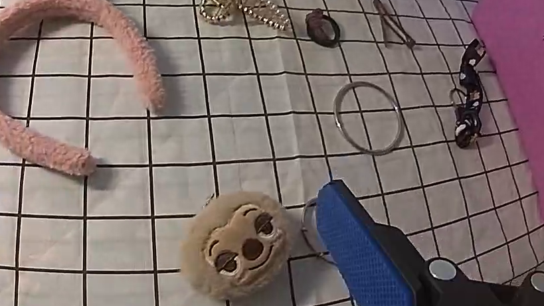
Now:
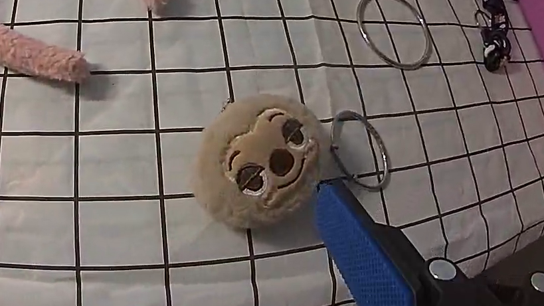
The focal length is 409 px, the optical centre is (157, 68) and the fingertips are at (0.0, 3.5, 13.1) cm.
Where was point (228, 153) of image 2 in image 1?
[208, 242]
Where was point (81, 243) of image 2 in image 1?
out of view
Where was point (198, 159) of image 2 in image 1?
[185, 245]
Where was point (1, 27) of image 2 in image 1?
[19, 124]
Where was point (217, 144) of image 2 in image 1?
[200, 234]
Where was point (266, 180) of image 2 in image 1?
[239, 264]
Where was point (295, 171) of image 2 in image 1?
[264, 256]
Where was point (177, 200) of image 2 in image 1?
[168, 274]
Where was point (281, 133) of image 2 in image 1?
[253, 225]
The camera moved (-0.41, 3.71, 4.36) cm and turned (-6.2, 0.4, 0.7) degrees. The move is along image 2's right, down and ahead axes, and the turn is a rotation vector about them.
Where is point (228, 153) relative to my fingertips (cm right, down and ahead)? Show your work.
Same point in image 1: (208, 242)
Lens distortion: too large to triangulate
Estimated depth ≈ 19.1 cm
Right of the camera ≈ 3.4 cm
Down from the camera ≈ 4.1 cm
Offset = (right, down, depth) - fingertips = (3.4, 4.1, 19.1) - (0.0, 3.5, 13.1) = (3.4, 0.6, 6.0) cm
Would the fingertips close on that exact spot? no
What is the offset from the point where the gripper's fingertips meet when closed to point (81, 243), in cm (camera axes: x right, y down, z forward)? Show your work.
Same point in image 1: out of view, so can't triangulate
Estimated depth ≈ 20.2 cm
Right of the camera ≈ -4.1 cm
Down from the camera ≈ 9.4 cm
Offset = (right, down, depth) - fingertips = (-4.1, 9.4, 20.2) - (0.0, 3.5, 13.1) = (-4.1, 5.9, 7.1) cm
Would the fingertips close on that exact spot? no
